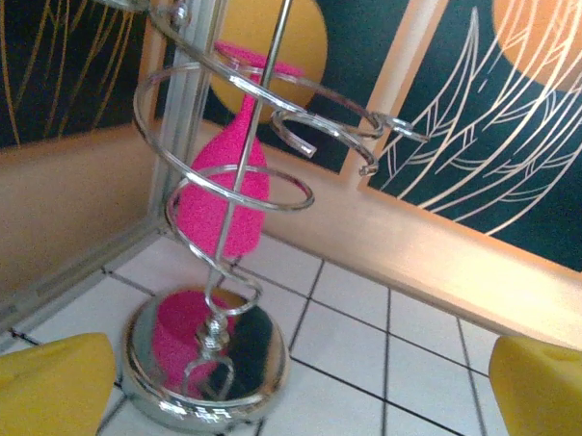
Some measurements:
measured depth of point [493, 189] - 48.7cm
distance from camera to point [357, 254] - 56.2cm
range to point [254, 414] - 28.9cm
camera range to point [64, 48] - 33.4cm
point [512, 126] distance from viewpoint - 45.7cm
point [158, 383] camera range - 27.8cm
